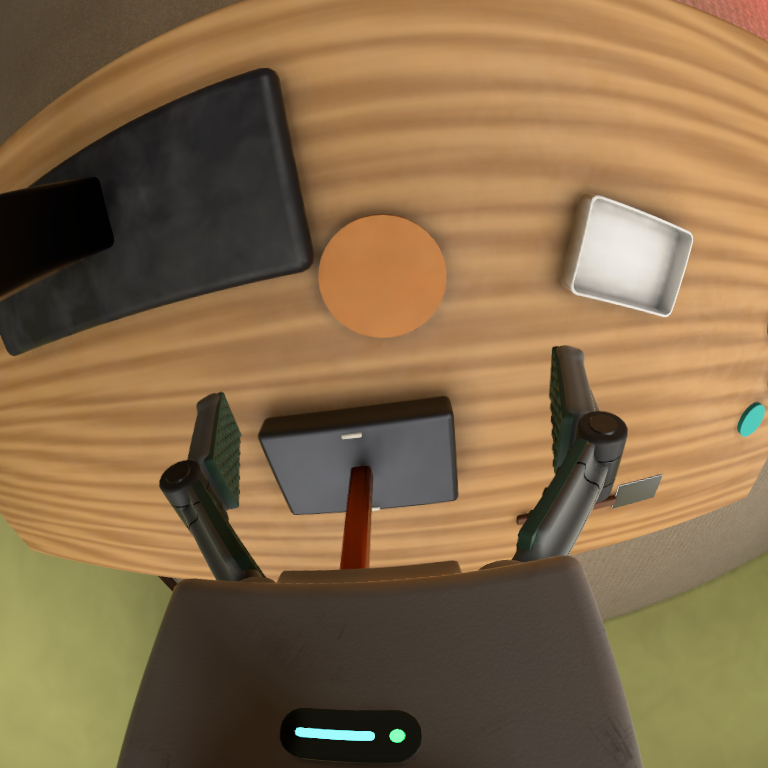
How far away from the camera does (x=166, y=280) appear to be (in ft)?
1.073

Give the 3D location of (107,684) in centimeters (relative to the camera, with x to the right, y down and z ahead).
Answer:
(-146.2, 158.9, 119.8)

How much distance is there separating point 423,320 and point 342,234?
4.44 inches

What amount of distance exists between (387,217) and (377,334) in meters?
0.114

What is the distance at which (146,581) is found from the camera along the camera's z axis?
1.820 metres

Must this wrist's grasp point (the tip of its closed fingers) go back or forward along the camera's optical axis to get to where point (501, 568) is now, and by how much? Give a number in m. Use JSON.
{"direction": "back", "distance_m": 0.102}

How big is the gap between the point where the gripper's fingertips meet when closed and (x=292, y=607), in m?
0.110

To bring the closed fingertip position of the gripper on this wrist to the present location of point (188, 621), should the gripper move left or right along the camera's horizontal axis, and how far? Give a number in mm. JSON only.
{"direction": "left", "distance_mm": 35}

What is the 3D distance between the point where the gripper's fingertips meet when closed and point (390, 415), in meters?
0.246

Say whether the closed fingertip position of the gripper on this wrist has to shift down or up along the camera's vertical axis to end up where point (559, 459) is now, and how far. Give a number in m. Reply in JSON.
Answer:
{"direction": "down", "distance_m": 0.021}

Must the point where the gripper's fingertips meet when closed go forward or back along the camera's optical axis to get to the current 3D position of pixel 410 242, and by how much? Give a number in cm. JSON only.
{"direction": "forward", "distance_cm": 17.1}

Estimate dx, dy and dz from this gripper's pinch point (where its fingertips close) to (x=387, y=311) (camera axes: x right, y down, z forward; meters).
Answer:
(0.002, -0.073, 0.205)

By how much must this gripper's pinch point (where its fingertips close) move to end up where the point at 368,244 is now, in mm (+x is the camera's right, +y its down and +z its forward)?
(-15, -130, 172)

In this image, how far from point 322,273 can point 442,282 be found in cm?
11.2

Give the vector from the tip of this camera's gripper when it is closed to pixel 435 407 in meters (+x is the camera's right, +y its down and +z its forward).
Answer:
(0.053, 0.021, 0.243)

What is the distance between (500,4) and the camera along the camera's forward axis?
0.215m

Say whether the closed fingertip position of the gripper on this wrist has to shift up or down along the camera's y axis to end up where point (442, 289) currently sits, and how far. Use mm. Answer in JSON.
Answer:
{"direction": "up", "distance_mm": 93}

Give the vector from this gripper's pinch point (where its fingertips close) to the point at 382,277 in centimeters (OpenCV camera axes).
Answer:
(-0.2, -10.2, 18.8)

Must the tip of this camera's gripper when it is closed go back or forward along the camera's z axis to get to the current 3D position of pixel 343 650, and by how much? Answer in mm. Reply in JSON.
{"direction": "back", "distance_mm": 111}

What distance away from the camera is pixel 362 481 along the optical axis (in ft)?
1.327
